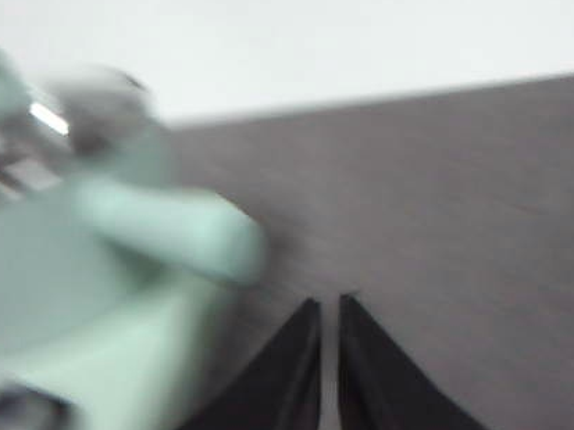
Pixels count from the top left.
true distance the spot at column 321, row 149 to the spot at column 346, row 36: 16.9 centimeters
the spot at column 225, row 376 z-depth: 35.4 centimeters
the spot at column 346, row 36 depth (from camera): 69.3 centimeters
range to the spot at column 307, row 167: 56.9 centimeters
